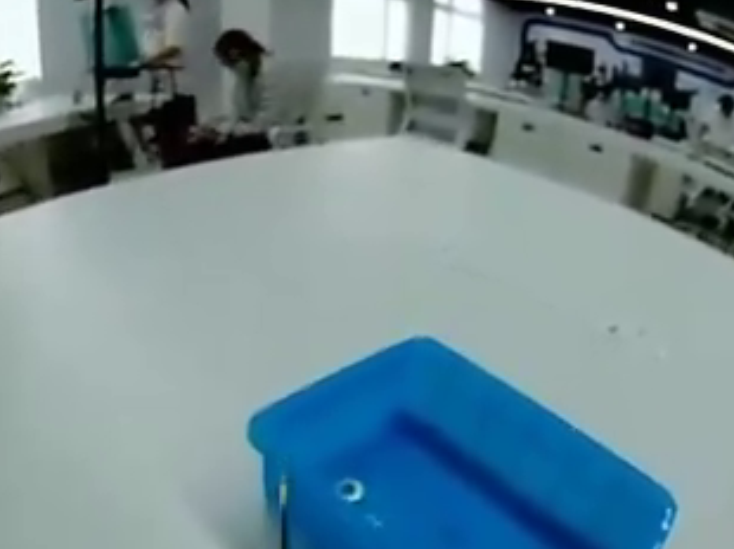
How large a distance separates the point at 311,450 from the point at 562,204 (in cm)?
70.6

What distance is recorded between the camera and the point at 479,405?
9.80 inches

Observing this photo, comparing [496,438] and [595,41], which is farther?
[595,41]

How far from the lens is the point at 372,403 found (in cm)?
25.6

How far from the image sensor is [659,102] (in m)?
4.431

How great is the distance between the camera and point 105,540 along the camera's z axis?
181 millimetres

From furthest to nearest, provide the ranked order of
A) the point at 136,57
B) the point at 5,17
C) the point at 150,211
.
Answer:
1. the point at 5,17
2. the point at 136,57
3. the point at 150,211

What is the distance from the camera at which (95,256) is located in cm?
44.8

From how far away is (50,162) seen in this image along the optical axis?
2.278m

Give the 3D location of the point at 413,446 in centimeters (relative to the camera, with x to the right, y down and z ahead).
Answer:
(2.7, 9.3, 26.3)

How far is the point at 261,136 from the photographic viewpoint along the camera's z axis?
2.174m

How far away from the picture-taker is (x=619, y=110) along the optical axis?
475.2 centimetres

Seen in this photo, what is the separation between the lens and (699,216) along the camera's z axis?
11.752 feet

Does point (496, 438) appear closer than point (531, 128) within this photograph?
Yes

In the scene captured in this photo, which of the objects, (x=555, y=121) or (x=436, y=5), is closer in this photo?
(x=555, y=121)

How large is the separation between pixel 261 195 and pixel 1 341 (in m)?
0.405

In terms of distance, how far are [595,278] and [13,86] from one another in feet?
10.406

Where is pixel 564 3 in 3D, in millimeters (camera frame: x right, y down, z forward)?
(2464, -3278, 5053)

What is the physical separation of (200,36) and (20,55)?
170.3cm

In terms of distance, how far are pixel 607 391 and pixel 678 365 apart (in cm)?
11.5

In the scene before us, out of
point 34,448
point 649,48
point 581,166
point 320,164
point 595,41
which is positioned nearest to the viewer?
point 34,448

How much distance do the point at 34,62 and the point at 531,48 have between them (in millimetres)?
5462

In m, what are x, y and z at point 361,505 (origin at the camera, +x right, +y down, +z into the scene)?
(0.000, 0.110, 0.223)
